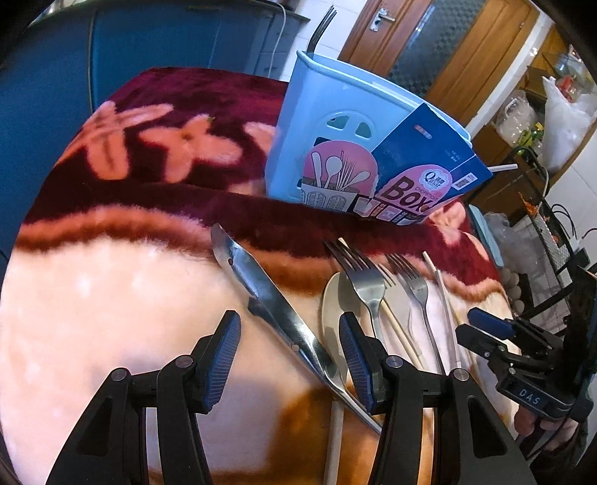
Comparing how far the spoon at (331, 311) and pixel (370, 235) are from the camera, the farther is pixel (370, 235).
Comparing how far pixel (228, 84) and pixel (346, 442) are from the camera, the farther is pixel (228, 84).
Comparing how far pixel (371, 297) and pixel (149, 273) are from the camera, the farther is pixel (371, 297).
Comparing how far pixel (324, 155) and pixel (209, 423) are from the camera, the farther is pixel (324, 155).
